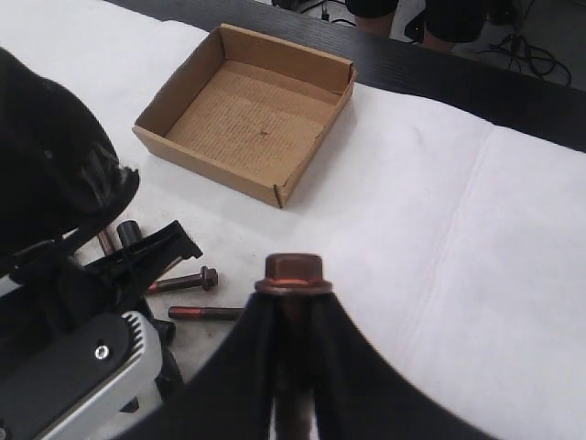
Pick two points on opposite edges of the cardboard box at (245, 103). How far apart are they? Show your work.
Physical span: about 15.9 cm
Opposite edges: (212, 180), (274, 37)
Span in pixels = sqrt((274 - 212)^2 + (180 - 37)^2) = 156 px
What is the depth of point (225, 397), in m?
0.07
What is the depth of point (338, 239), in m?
0.38
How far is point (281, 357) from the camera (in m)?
0.11
